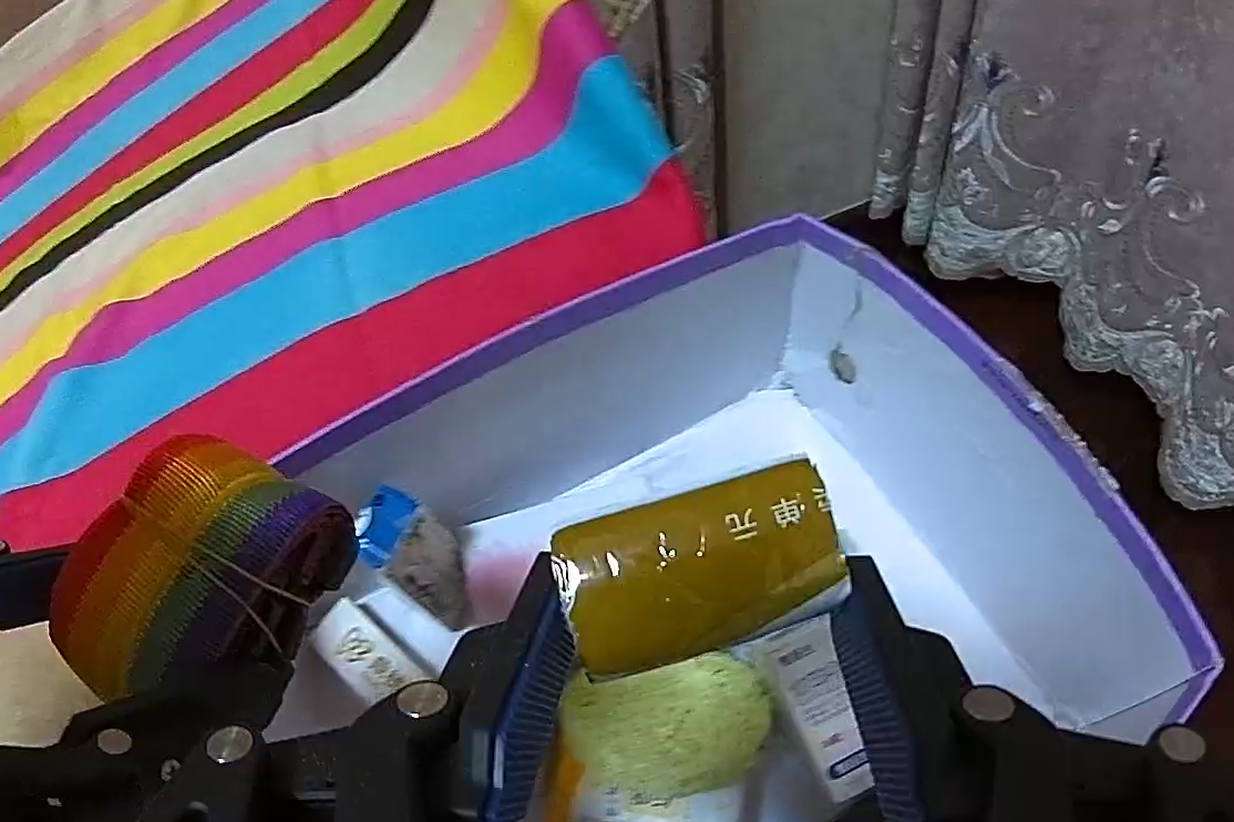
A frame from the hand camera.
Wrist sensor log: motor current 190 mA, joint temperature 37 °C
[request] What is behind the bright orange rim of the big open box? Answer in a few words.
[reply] The rim is purple, not orange.
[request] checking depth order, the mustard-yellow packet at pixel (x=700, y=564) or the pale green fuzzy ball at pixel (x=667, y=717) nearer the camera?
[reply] mustard-yellow packet
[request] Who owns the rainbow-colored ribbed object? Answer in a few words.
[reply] Can't tell from the photo.
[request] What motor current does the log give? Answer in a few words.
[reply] 190 mA
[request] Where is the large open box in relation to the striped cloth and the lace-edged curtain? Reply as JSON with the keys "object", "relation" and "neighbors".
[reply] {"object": "large open box", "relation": "next to", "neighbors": ["striped cloth", "lace-edged curtain"]}
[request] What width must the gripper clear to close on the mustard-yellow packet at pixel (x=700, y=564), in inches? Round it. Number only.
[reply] 1
